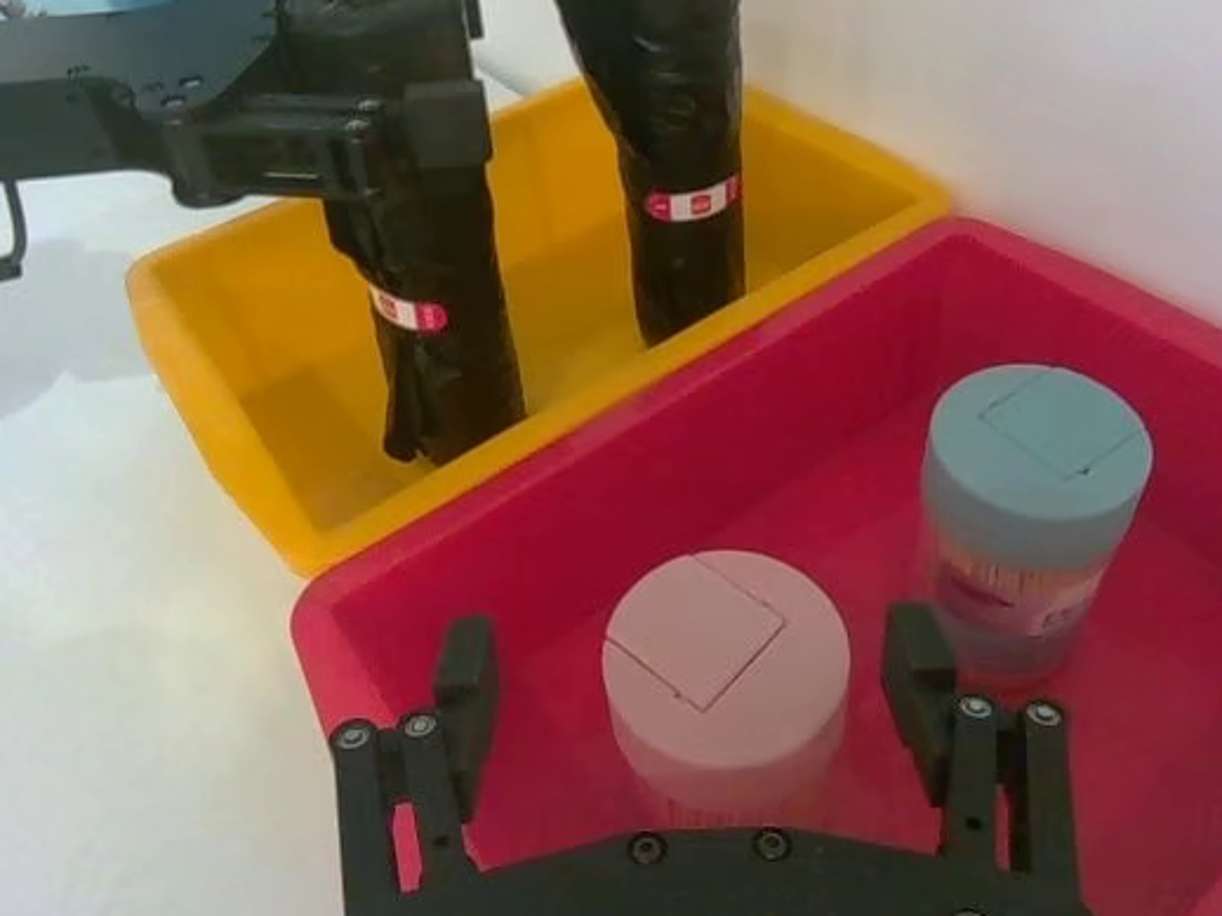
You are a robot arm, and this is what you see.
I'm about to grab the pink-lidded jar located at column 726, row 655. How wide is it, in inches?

1.9

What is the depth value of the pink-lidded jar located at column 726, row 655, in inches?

7.3

